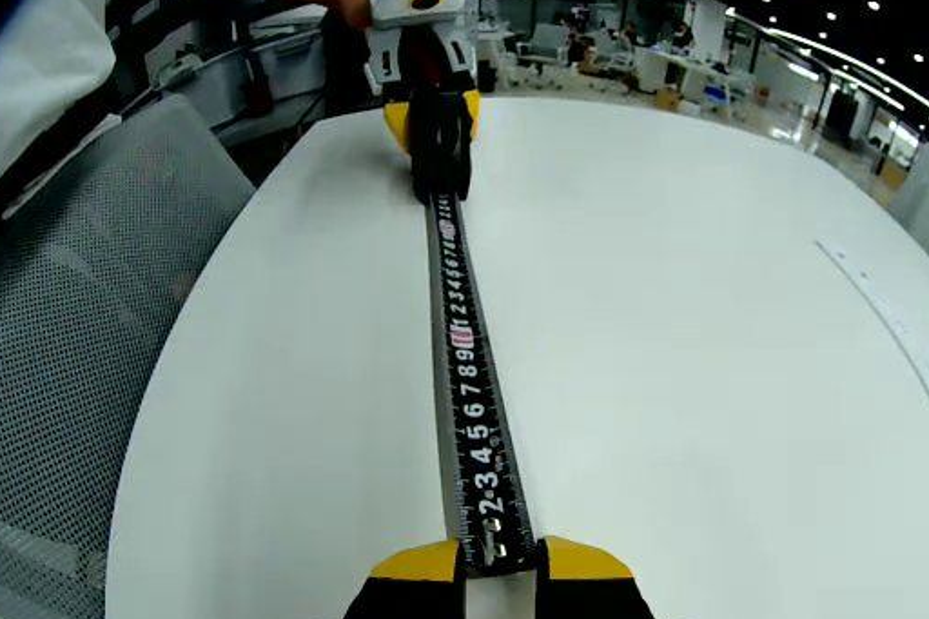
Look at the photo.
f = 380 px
**I need the width of the tape measure @ column 479, row 463.
(A) 0.016 m (B) 0.026 m**
B

**What's the distance to the tape measure @ column 479, row 463 from the camera position?
(A) 0.064 m (B) 0.133 m**
B

